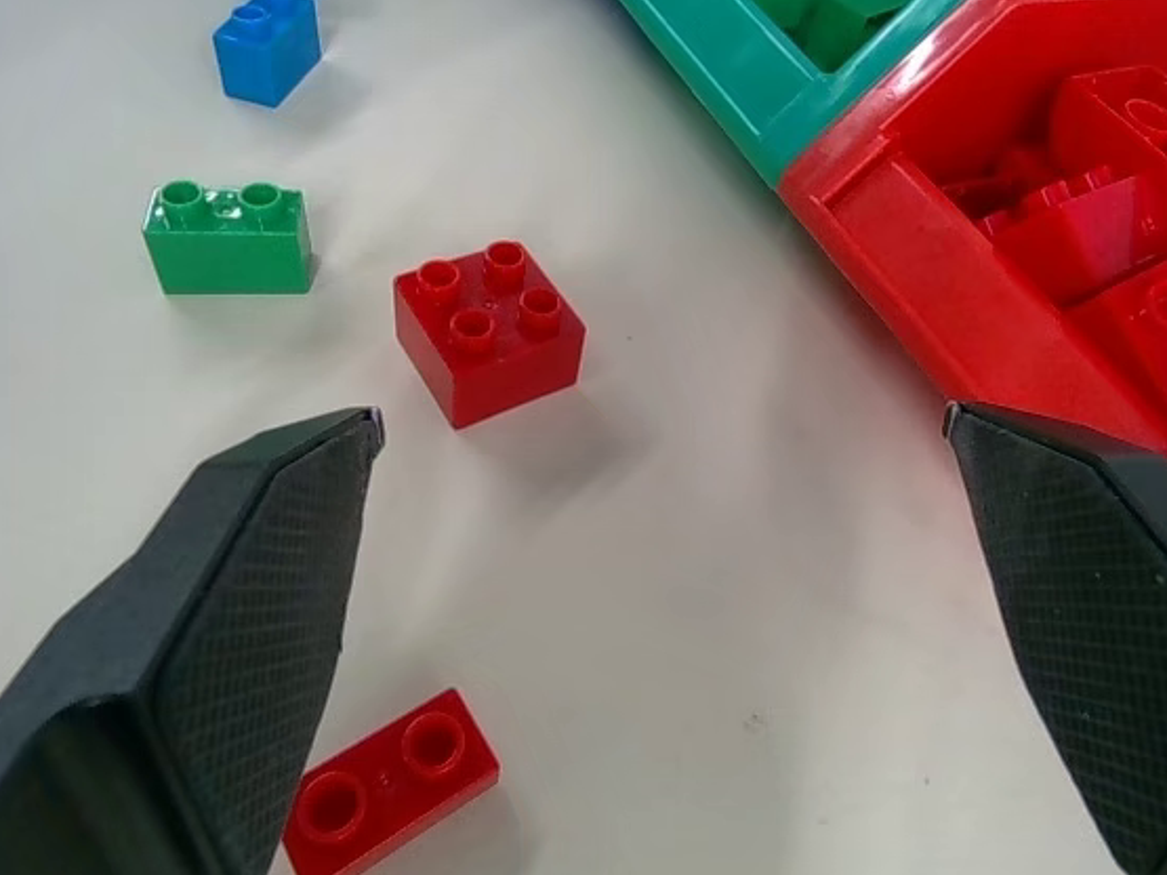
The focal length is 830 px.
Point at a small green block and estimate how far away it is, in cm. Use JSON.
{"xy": [213, 240], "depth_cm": 18.1}
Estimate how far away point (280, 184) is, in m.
0.221
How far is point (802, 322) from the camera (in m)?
0.216
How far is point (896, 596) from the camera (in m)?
0.169
